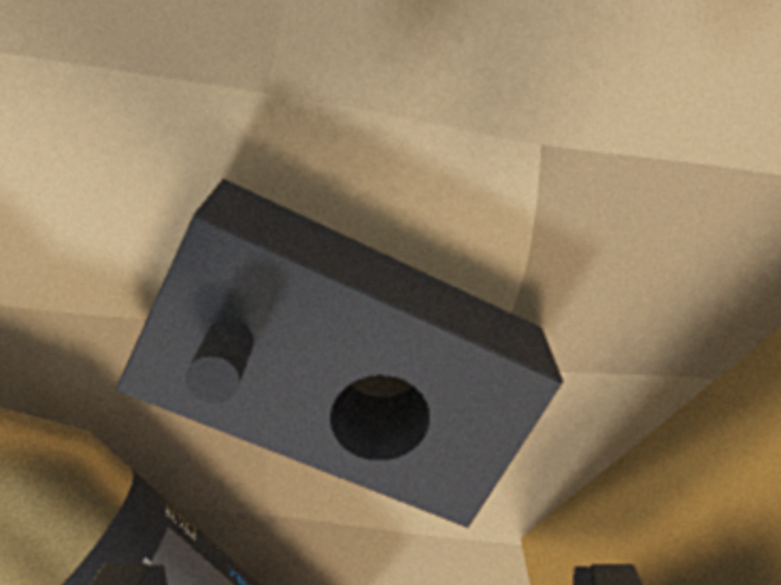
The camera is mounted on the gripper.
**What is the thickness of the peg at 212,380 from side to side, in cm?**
~0.9 cm

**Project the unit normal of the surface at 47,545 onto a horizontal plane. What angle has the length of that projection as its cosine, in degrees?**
~39°

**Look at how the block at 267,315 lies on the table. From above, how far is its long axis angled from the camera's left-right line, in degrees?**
~27°

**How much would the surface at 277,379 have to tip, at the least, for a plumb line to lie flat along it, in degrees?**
~90°

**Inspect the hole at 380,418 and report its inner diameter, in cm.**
~2.0 cm

